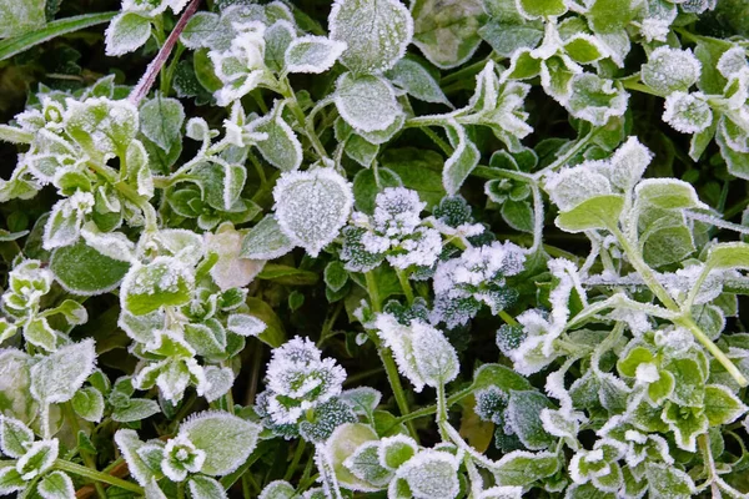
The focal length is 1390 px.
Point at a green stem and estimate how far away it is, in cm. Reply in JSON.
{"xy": [97, 475], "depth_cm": 28.9}
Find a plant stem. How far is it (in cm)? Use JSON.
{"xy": [388, 357], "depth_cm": 31.1}
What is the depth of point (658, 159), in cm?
34.4
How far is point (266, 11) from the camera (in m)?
0.310
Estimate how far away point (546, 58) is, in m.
0.281
